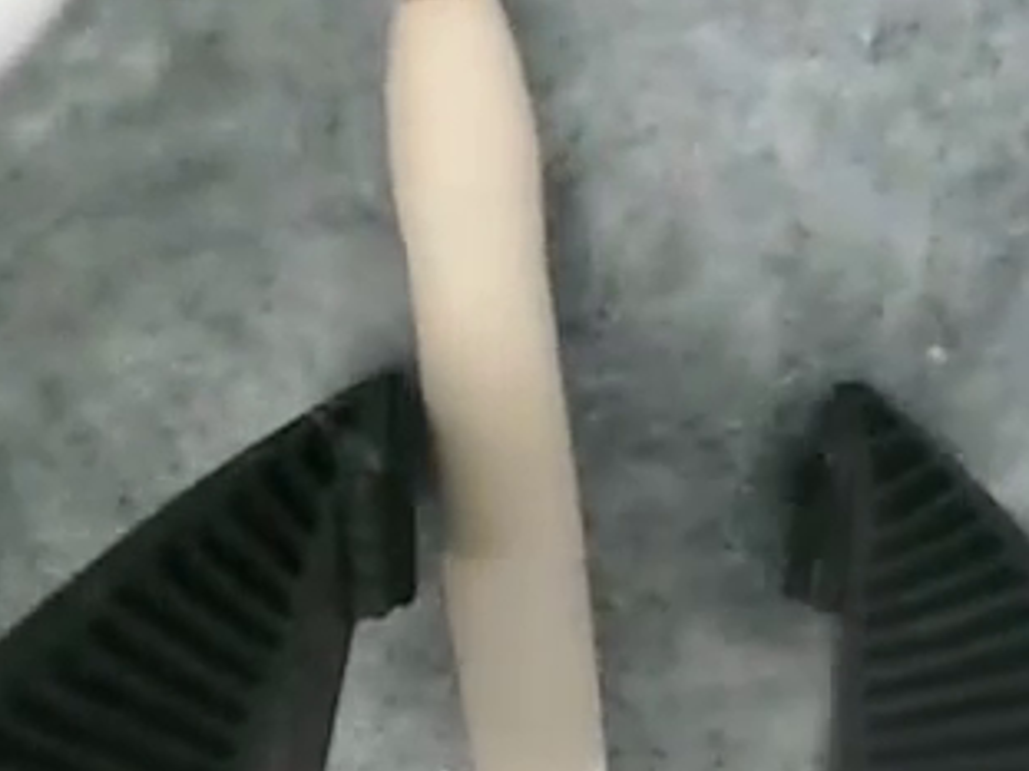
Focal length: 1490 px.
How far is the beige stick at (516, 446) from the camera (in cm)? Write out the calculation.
Physical size ≈ 1.0 cm
Endpoints: (439, 455), (571, 440)
Apparent size = √((571 - 439)² + (455 - 440)²) = 133 px
Distance = focal length × physical size / apparent size = 1490 × 1.0 / 133 = 11.2 cm
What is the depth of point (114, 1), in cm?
11.0
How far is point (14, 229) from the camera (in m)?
0.114
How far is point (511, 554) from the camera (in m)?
0.114
